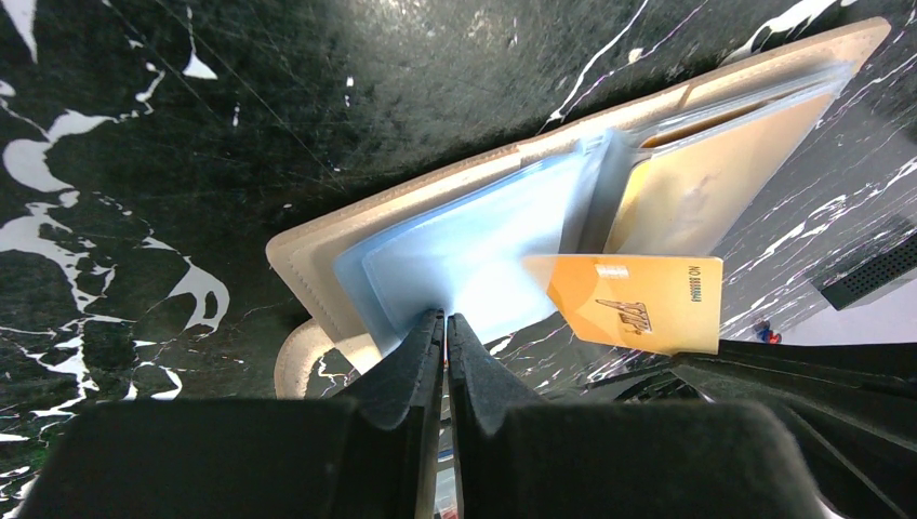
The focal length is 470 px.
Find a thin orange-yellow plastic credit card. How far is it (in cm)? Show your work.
Location: (635, 302)
Edge pixels: (554, 302), (719, 306)
Apparent size = √((719 - 554)² + (306 - 302)²) = 165 px
Physical size ≈ 5.3 cm
Distance = focal length · physical size / apparent size = 470 · 5.3 / 165 = 15.1 cm
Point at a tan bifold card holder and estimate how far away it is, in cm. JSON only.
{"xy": [705, 137], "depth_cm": 11.0}
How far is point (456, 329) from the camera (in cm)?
12.6
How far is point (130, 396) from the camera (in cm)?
12.8
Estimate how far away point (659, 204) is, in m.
0.130
